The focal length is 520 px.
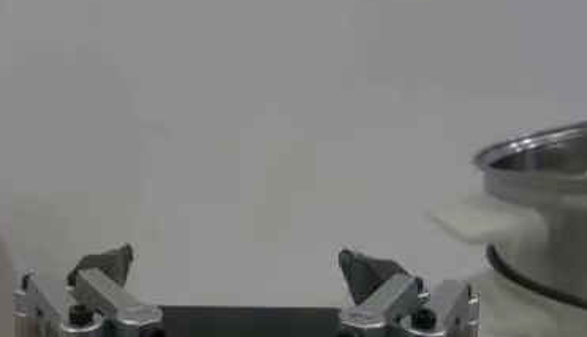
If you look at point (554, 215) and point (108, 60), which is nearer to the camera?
point (554, 215)

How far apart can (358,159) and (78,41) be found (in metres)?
0.41

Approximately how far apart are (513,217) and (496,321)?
69mm

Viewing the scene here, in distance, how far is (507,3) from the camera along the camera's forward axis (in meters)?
0.69

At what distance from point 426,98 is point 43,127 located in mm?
521

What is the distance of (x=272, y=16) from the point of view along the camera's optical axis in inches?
26.74

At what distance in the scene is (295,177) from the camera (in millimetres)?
710

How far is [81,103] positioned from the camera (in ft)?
2.25

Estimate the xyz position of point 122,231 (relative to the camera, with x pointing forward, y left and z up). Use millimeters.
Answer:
(711, 240, -89)

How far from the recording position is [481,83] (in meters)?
0.70

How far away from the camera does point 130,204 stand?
706 mm

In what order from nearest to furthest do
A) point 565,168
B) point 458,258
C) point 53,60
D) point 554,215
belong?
point 554,215
point 565,168
point 53,60
point 458,258

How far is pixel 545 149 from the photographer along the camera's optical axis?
0.46 meters

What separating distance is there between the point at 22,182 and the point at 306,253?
410 mm

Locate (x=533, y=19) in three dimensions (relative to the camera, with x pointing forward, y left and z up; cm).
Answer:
(69.3, -30.1, 18.9)

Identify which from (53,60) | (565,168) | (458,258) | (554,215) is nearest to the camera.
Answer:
(554,215)

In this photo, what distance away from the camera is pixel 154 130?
69.3 cm

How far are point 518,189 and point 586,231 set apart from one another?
47 mm

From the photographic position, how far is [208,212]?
2.336ft

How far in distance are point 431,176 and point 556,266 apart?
39.7 centimetres

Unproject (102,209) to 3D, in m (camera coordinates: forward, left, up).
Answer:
(0.706, 0.269, -0.058)

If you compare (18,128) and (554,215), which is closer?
(554,215)

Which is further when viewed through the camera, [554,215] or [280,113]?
[280,113]
